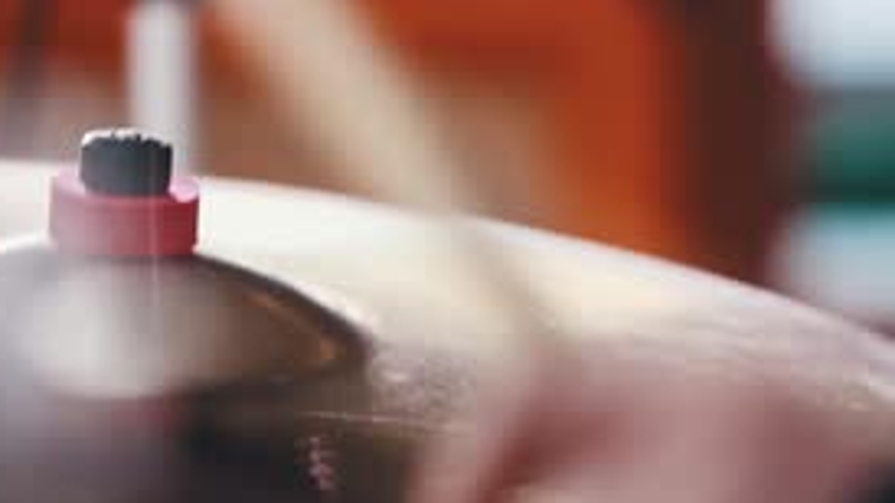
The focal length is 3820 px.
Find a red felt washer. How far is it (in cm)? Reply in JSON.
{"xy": [125, 220], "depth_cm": 122.7}
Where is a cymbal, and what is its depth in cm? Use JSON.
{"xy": [256, 422], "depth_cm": 118.4}
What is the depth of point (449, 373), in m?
1.297
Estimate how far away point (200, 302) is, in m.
1.263
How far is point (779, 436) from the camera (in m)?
0.926
